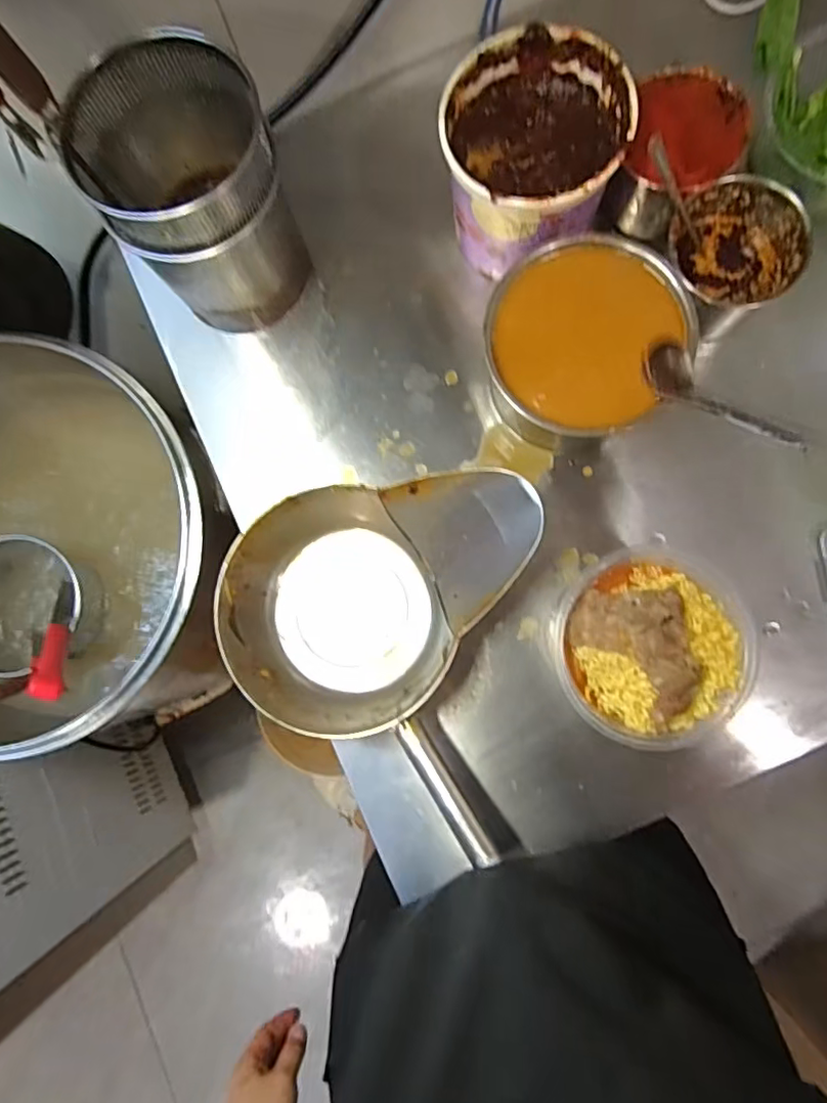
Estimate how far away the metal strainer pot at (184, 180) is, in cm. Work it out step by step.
Edge pixels: (152, 32), (253, 332)
Physical size ≈ 29.1 cm
Size in the image = √((253 - 152)² + (332 - 32)²) = 317 px
Focal length ≈ 600 px
Depth = focal length × physical size / size in the image = 600 × 29.1 / 317 = 55.1 cm
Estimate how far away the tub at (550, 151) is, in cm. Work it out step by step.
Edge pixels: (500, 31), (500, 279)
Physical size ≈ 22.9 cm
Size in the image = 279 - 31 = 248 px
Depth = focal length × physical size / size in the image = 600 × 22.9 / 248 = 55.4 cm
